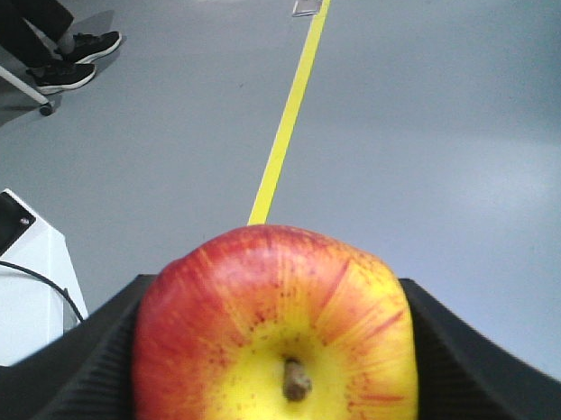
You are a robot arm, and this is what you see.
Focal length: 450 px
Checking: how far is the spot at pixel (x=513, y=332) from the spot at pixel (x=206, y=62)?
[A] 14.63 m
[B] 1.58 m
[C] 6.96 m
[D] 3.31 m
[B] 1.58 m
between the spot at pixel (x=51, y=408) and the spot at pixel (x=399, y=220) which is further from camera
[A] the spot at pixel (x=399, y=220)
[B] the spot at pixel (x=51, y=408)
[A] the spot at pixel (x=399, y=220)
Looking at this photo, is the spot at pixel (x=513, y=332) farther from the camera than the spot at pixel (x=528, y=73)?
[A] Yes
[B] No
[B] No
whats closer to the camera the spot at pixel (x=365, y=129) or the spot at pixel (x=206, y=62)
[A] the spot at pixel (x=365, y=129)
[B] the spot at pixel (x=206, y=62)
[A] the spot at pixel (x=365, y=129)
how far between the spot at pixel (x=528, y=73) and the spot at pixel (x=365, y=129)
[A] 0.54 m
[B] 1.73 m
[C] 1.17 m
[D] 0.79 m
[A] 0.54 m
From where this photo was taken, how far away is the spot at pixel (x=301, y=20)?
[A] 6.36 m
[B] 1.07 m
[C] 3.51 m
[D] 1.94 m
[D] 1.94 m
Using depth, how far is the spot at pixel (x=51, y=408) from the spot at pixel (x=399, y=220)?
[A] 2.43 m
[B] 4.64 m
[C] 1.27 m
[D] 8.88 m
[C] 1.27 m
